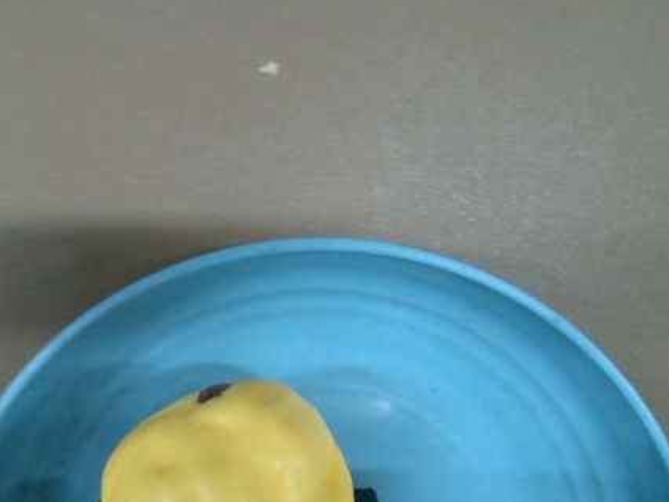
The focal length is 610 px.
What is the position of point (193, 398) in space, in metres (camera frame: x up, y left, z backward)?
(-0.033, 0.032, -0.133)

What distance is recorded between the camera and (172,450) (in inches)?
4.74

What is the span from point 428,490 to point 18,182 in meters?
0.139

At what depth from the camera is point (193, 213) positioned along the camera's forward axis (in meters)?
0.164

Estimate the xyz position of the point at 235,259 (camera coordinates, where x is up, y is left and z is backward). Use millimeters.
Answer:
(-2, 23, -143)

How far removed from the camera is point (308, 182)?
167 mm

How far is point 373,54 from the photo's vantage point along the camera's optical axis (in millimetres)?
168

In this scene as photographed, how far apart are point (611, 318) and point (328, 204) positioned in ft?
0.276

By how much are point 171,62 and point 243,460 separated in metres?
0.106

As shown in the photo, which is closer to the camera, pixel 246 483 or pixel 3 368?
pixel 246 483

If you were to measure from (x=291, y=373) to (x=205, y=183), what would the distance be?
5.6 cm

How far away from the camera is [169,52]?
0.164m

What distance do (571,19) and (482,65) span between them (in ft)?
0.087

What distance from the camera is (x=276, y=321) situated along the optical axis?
0.155m

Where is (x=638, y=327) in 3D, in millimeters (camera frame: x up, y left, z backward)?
(-22, -84, -175)

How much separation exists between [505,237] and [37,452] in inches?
5.38

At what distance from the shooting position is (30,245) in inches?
6.34

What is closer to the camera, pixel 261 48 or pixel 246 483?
pixel 246 483

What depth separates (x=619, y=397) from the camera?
15.0 centimetres

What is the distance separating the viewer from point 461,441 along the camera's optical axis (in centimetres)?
16.3

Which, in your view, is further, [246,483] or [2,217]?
[2,217]
